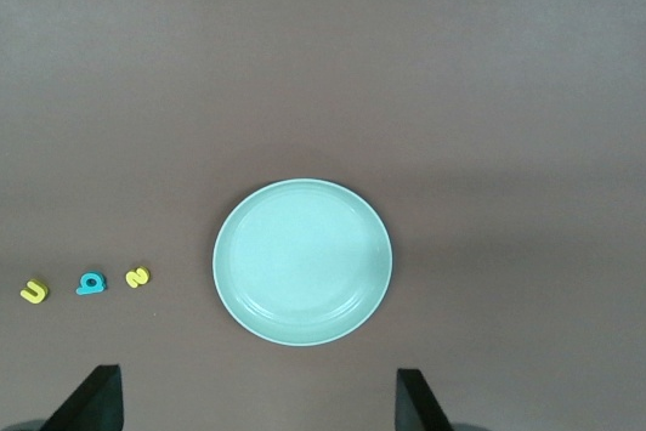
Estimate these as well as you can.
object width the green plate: 7.8 inches
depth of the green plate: 21.4 inches
